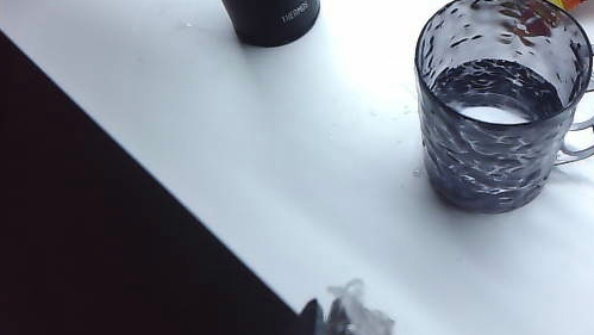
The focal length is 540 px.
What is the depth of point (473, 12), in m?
0.266
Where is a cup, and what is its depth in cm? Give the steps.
Pixel: (504, 60)
Endpoints: (454, 204), (561, 10)
Apparent span = sqrt((561 - 454)^2 + (204 - 10)^2) = 222 px
Actual span: about 11.8 cm
Depth = focal length * actual span / apparent span = 540 * 11.8 / 222 = 28.7 cm
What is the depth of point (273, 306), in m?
0.281
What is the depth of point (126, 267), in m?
0.304
